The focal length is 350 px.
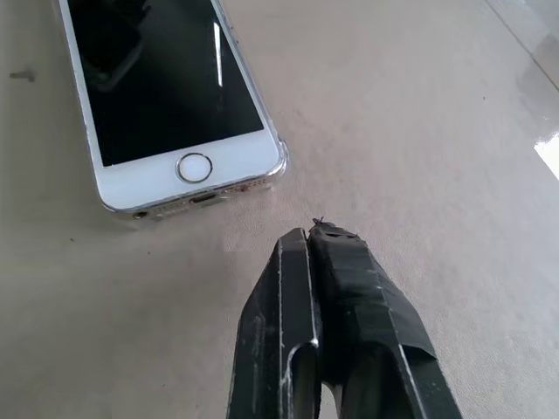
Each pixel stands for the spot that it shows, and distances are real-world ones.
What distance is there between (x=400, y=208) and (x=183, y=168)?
81mm

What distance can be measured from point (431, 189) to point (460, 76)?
0.07m

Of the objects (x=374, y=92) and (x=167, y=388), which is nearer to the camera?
(x=167, y=388)

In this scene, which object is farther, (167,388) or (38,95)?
(38,95)

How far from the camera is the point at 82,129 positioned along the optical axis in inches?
4.75

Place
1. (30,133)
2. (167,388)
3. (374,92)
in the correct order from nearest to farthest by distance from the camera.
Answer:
(167,388)
(30,133)
(374,92)

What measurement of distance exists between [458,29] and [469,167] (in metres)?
0.09

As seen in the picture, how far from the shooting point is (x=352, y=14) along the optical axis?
0.549 ft

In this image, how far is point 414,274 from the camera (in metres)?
0.12

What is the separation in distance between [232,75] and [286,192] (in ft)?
0.16

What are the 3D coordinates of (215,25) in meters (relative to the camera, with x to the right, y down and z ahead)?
(-0.024, -0.074, 0.137)

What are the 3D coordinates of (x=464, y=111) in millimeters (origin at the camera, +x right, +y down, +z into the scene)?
(87, -45, 157)

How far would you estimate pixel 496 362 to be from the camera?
0.12 metres

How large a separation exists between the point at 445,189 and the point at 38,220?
5.79 inches

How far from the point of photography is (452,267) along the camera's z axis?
12.6 centimetres

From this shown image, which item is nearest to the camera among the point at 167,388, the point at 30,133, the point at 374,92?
the point at 167,388

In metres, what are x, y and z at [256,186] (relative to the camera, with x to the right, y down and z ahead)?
(-0.006, -0.008, 0.119)

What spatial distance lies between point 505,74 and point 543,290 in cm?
10.9

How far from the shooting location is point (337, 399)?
64 mm

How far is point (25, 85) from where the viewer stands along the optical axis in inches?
4.83

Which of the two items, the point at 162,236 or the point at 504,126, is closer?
the point at 162,236

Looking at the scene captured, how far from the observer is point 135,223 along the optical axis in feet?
0.37

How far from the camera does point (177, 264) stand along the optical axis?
11.0 centimetres
